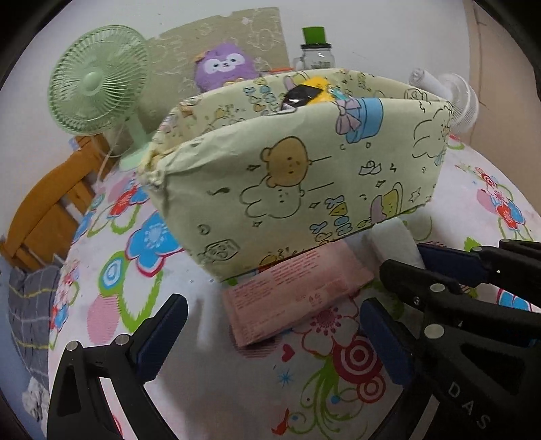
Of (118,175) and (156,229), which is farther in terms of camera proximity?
(118,175)

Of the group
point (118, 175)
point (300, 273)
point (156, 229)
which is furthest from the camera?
point (118, 175)

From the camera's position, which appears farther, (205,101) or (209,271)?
(205,101)

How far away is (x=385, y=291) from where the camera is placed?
11.6cm

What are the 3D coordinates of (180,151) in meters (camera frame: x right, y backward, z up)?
(-0.034, -0.067, 0.031)

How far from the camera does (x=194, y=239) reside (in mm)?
99

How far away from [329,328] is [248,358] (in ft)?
0.168

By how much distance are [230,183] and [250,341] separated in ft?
0.283

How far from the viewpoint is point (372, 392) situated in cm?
8.1

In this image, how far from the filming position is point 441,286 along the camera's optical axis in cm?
6.2

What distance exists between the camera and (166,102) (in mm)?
413

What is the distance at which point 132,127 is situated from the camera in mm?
329

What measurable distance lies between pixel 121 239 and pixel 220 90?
201 millimetres

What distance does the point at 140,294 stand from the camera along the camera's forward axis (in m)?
0.149

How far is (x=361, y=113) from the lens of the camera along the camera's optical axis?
74 mm

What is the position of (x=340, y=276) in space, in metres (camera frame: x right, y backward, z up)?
(0.042, -0.122, -0.024)

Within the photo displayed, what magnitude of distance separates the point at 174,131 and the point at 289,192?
99mm

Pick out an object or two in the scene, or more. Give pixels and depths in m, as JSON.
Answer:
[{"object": "flat pink packet", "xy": [298, 298], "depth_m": 0.117}, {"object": "flowered bedsheet", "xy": [189, 389], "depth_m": 0.097}, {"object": "fabric bin", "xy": [304, 176], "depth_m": 0.091}, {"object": "yellow packet", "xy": [320, 91], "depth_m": 0.120}]
